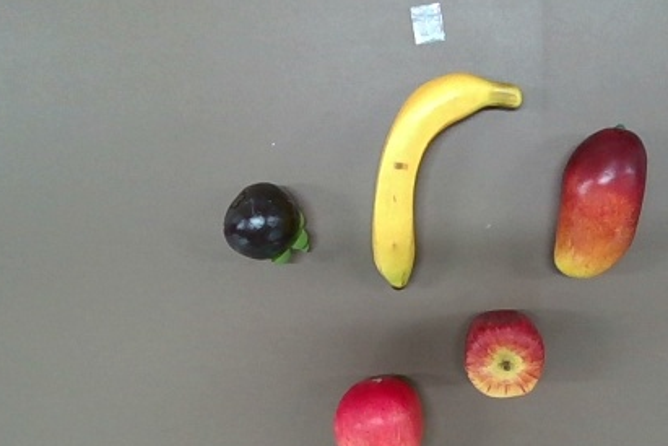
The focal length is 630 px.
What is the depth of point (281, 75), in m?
0.522
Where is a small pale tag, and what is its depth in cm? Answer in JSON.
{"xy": [425, 25], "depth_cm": 50.8}
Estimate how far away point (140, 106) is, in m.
0.535
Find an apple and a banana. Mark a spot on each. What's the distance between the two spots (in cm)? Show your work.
Apple: at (503, 354), depth ≈ 49.5 cm
Banana: at (413, 171), depth ≈ 50.0 cm
Offset across the image ≈ 16.0 cm
Depth offset = 50.0 − 49.5 = 0.5 cm
Distance = √(offset across the image² + depth offset²) = √(16.0² + 0.5²) = 16.0 cm
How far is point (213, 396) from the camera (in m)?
0.584
